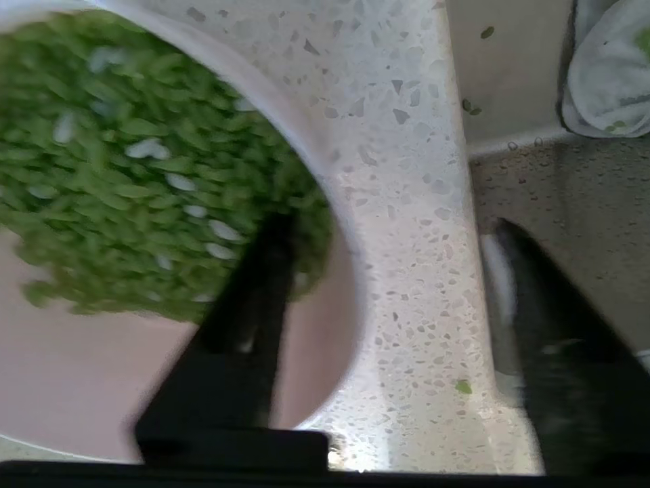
Query: distance camera point 296,64
Result: Roughly 12.5 centimetres from the viewpoint.
Query: distance camera point 644,171
Result: Roughly 26.4 centimetres from the viewpoint.
Query: distance camera point 470,108
Result: Roughly 31.3 centimetres from the viewpoint.
